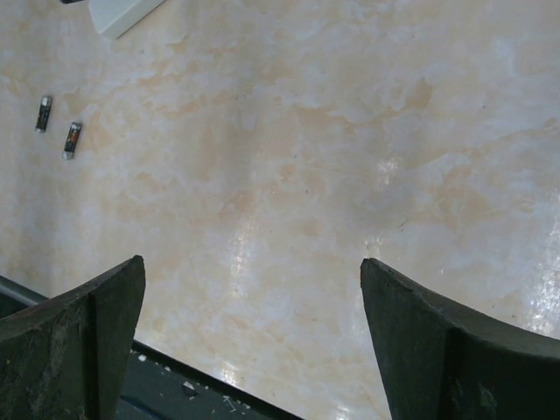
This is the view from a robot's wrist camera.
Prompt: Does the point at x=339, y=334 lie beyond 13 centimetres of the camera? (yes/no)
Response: yes

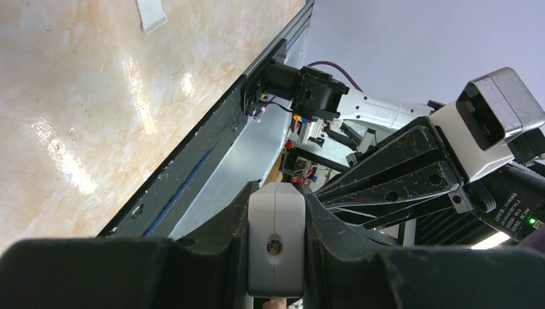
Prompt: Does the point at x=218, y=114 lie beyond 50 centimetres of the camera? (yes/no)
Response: no

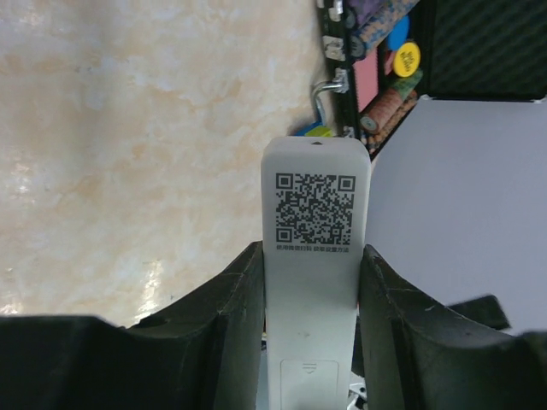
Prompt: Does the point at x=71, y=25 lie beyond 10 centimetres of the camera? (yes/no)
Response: yes

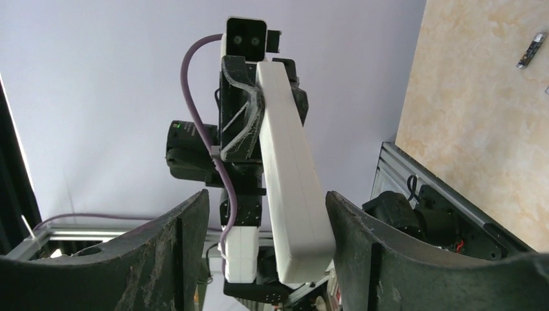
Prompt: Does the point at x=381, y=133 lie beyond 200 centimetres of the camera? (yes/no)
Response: no

